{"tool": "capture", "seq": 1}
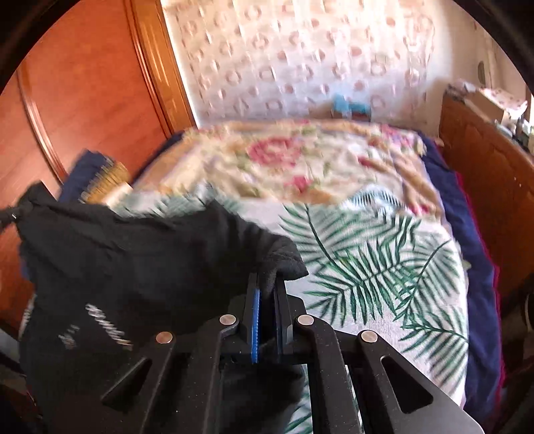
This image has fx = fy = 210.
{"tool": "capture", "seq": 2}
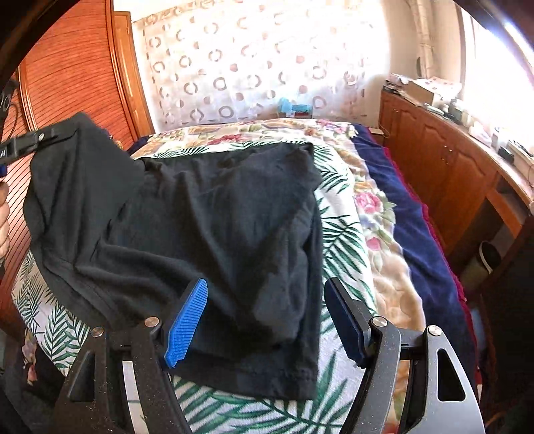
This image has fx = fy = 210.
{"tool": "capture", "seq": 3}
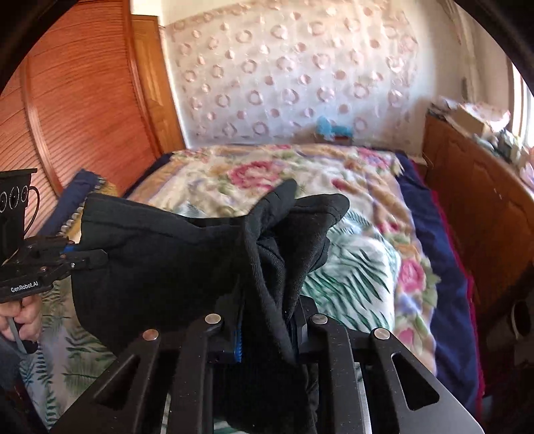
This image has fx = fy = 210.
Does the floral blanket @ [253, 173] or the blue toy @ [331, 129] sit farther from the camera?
blue toy
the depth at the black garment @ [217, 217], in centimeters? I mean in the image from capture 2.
23.9
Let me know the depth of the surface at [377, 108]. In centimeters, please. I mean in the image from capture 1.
129.6
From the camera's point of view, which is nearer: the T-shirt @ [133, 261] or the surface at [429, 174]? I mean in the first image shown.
T-shirt @ [133, 261]
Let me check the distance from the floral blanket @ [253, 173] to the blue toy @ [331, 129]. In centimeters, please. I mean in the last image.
102.3
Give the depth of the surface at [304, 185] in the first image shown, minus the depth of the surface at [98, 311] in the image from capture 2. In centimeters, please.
51.2
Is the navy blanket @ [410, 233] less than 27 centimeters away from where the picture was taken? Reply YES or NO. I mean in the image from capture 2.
NO
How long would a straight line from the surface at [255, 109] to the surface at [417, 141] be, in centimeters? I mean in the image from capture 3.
156.1
